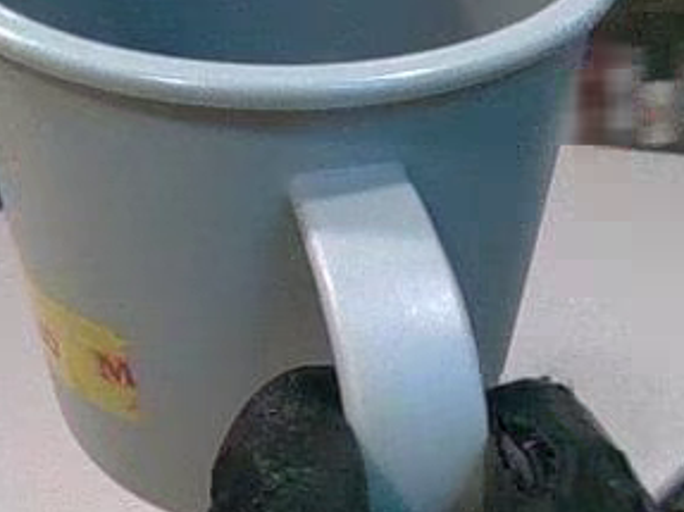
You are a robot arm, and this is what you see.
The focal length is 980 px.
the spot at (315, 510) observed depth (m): 0.069
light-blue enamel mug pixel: (256, 120)
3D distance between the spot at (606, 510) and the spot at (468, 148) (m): 0.042
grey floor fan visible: False.
